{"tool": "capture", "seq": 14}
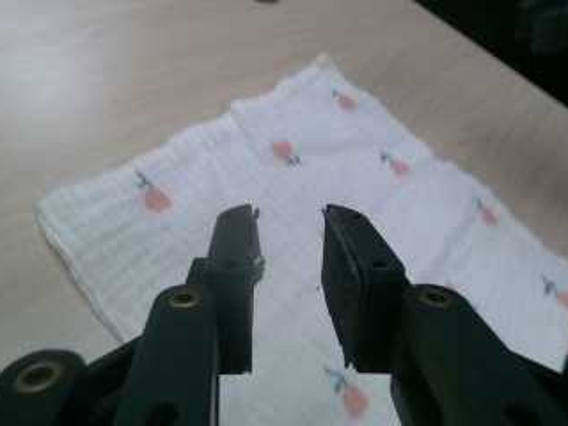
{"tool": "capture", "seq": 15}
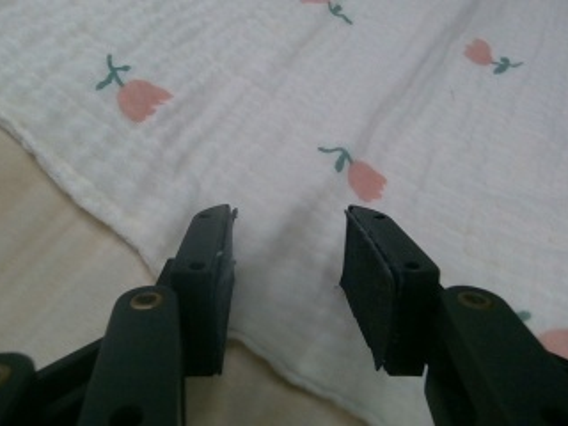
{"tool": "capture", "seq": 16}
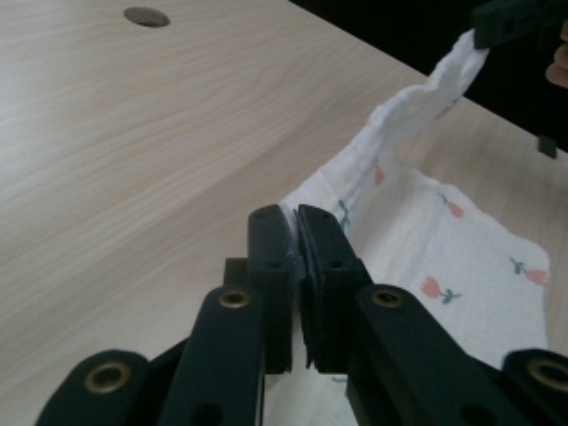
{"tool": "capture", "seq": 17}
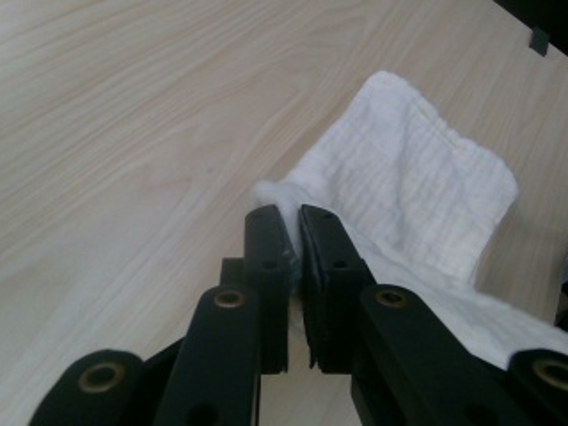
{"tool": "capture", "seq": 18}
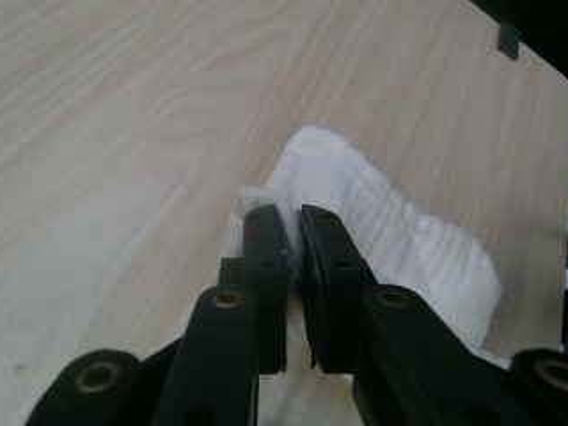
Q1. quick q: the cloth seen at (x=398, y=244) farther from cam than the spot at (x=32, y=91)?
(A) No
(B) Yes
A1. (B)

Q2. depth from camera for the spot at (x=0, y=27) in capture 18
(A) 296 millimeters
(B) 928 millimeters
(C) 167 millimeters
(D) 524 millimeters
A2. (C)

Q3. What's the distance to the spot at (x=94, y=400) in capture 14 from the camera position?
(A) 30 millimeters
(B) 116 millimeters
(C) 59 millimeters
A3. (C)

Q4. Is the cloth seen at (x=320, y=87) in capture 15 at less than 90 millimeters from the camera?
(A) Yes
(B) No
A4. (B)

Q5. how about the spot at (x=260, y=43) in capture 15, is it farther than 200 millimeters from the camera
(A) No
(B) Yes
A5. (A)

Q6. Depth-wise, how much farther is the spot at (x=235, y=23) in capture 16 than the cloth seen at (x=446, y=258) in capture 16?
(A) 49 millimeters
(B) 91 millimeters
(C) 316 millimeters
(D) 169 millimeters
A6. (D)

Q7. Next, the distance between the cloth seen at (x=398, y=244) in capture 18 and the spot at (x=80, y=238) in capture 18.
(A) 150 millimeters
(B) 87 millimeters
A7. (A)

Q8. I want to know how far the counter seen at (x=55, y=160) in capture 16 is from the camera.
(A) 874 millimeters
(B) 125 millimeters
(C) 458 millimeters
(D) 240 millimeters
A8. (D)

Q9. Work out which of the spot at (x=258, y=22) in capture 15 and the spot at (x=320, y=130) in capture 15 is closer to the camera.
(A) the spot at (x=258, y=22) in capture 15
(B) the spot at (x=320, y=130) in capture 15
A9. (B)

